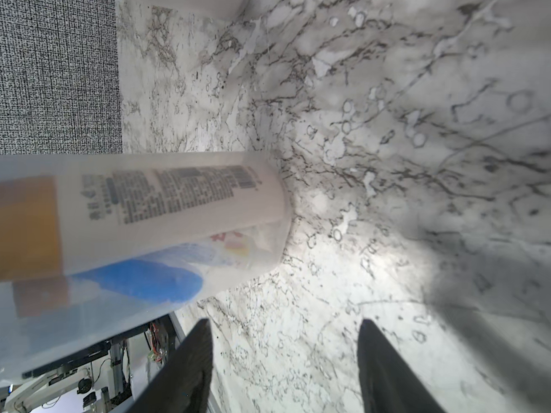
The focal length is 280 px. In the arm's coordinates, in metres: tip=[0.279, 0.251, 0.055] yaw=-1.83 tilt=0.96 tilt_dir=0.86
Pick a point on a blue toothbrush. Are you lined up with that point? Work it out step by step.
Blue toothbrush: pixel (145, 282)
Spot straight below the gripper: (369, 296)
Error right in the image ≈ -0.046 m
Error up in the image ≈ 0.011 m
Image right, in the arm's axes = (cos(yaw), sin(yaw)) = (cos(-1.83), sin(-1.83)) = (-0.256, -0.967)
Image up, in the arm's axes = (-sin(yaw), cos(yaw)) = (0.967, -0.256)
Move = error right × image right + error up × image up = -0.046 × (-0.256, -0.967) + 0.011 × (0.967, -0.256) = (0.022, 0.042) m
Goal = tip + move = (0.279, 0.251) + (0.022, 0.042) = (0.301, 0.293) m
Distance to move = √(0.022² + 0.042²) = 0.047 m
Lined up (within 0.02 m)? 0.047 ≥ 0.02, so no
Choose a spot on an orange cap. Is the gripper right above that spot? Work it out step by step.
Orange cap: pixel (23, 227)
Spot straight below the gripper: (369, 296)
Error right in the image ≈ -0.047 m
Error up in the image ≈ 0.036 m
Image right, in the arm's axes = (cos(yaw), sin(yaw)) = (cos(-1.83), sin(-1.83)) = (-0.256, -0.967)
Image up, in the arm's axes = (-sin(yaw), cos(yaw)) = (0.967, -0.256)
Move = error right × image right + error up × image up = -0.047 × (-0.256, -0.967) + 0.036 × (0.967, -0.256) = (0.047, 0.036) m
Goal = tip + move = (0.279, 0.251) + (0.047, 0.036) = (0.326, 0.287) m
Distance to move = √(0.047² + 0.036²) = 0.059 m
Lined up (within 0.02 m)? 0.059 ≥ 0.02, so no
